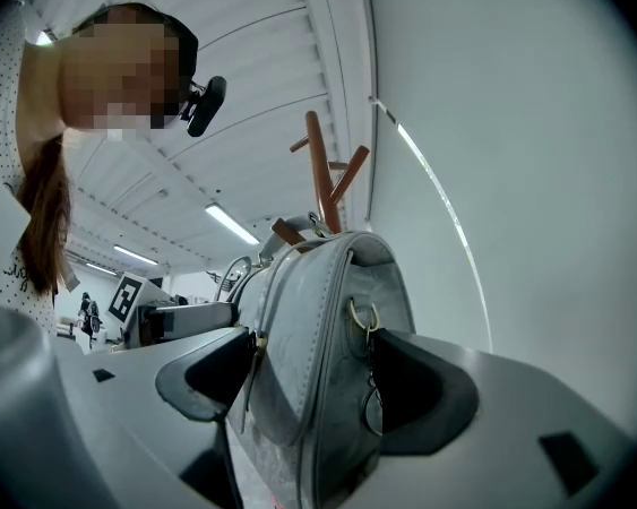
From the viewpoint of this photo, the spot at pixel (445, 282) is 693 millimetres away.
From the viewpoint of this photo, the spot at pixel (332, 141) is 1578 millimetres away.
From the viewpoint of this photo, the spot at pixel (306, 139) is 360 millimetres away.
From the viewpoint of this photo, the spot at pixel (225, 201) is 2181 millimetres away.
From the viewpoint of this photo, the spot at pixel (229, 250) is 3638 millimetres away.
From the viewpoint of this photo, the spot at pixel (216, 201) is 2145 millimetres away.
